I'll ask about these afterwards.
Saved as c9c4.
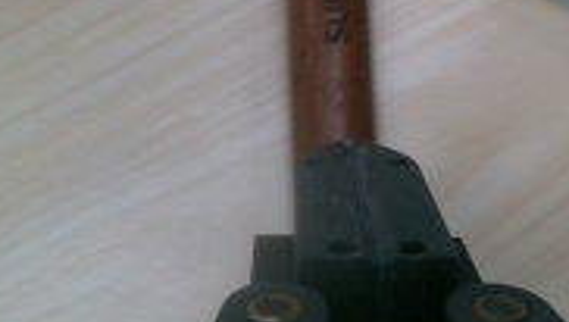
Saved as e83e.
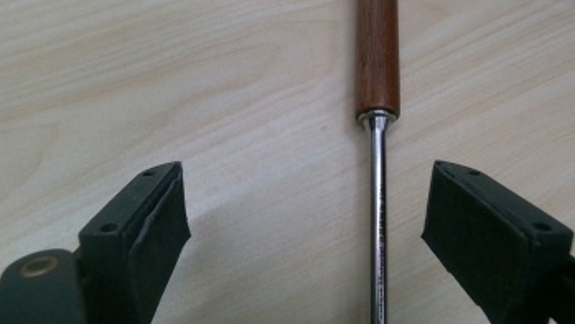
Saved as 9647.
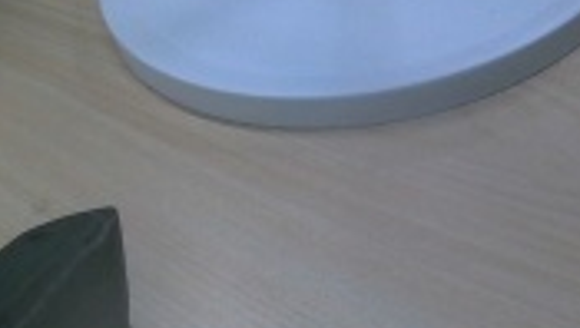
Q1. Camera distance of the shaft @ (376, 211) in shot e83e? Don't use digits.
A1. one hundred thirty-one millimetres

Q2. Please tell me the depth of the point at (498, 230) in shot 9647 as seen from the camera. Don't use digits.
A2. one hundred seventy-nine millimetres

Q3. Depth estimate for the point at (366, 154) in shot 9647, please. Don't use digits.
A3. two hundred nine millimetres

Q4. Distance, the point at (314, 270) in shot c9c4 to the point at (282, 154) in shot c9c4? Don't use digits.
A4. sixty-seven millimetres

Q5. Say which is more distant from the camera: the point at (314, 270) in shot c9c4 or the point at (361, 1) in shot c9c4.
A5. the point at (361, 1) in shot c9c4

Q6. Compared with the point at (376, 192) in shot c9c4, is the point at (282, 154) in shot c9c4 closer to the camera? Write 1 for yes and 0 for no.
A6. 0

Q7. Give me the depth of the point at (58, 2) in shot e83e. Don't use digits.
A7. one hundred fifty-one millimetres

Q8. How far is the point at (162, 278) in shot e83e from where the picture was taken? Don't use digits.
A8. eighty-one millimetres

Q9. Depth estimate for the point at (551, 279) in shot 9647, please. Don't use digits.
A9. one hundred sixty-six millimetres

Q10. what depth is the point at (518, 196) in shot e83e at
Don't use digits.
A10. seventy-nine millimetres

